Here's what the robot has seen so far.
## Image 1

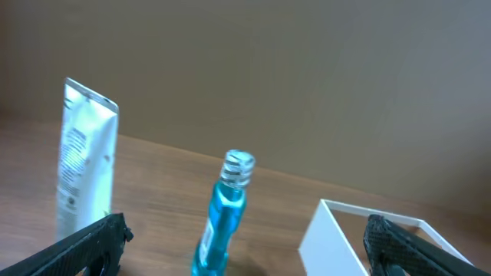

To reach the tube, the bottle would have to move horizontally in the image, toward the left.
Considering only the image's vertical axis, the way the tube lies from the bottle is up.
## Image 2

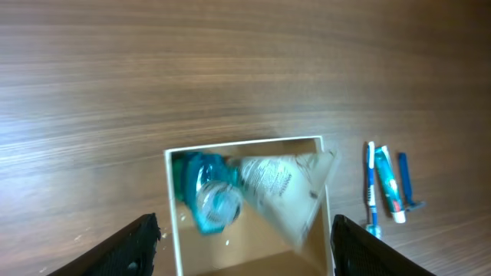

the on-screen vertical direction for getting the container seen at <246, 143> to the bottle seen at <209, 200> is down
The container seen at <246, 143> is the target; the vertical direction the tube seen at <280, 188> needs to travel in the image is up.
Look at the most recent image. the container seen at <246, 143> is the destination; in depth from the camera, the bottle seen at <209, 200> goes farther
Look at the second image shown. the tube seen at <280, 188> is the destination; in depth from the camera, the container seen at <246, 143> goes closer
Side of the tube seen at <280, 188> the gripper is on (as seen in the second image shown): left
